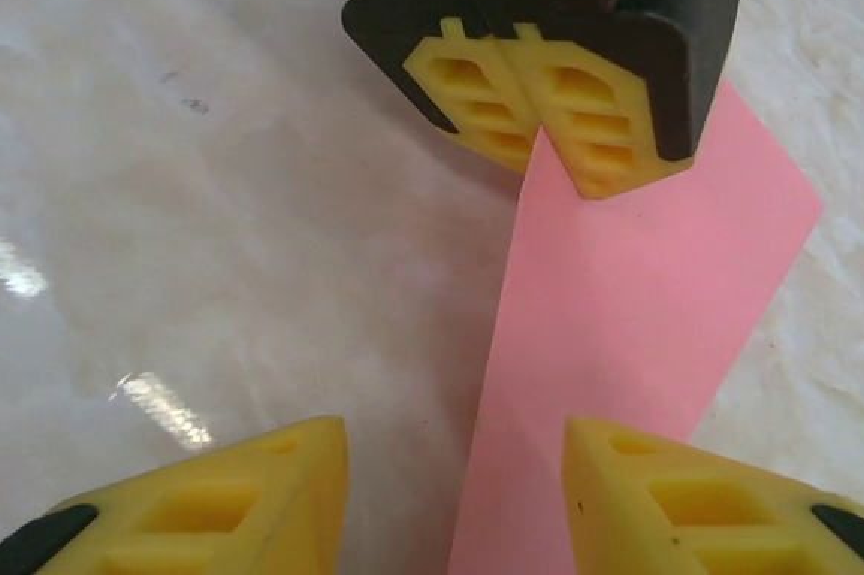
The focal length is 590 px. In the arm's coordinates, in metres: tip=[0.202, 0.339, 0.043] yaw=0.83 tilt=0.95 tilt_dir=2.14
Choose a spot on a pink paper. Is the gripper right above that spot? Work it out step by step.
Pink paper: at (637, 291)
Where the gripper would land: (397, 461)
Error right in the image ≈ 0.064 m
Error up in the image ≈ 0.043 m
Image right, in the arm's axes = (cos(yaw), sin(yaw)) = (cos(0.83), sin(0.83)) = (0.675, 0.738)
Image up, in the arm's axes = (-sin(yaw), cos(yaw)) = (-0.738, 0.675)
Move = error right · image right + error up · image up = 0.064 · (0.675, 0.738) + 0.043 · (-0.738, 0.675) = (0.011, 0.076) m
Goal = tip + move = (0.202, 0.339) + (0.011, 0.076) = (0.213, 0.415) m
Distance to move = √(0.011² + 0.076²) = 0.077 m
Lined up (within 0.02 m)? 0.077 ≥ 0.02, so no
